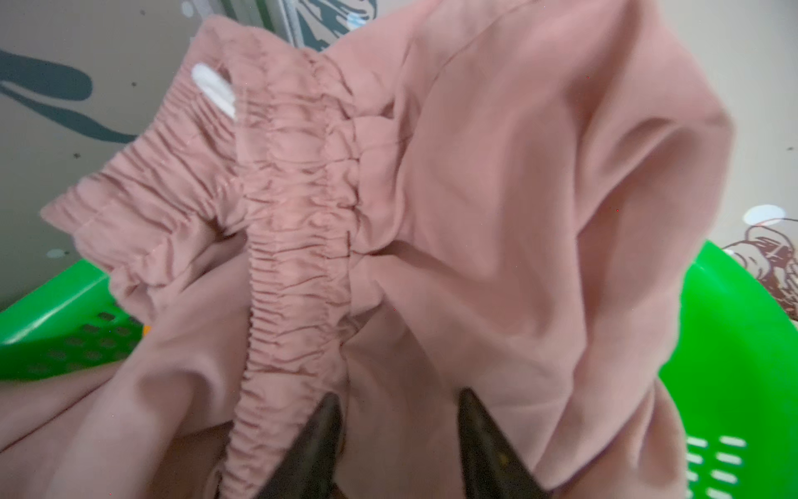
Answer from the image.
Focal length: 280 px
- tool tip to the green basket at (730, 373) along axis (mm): 22
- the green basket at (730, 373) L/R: right
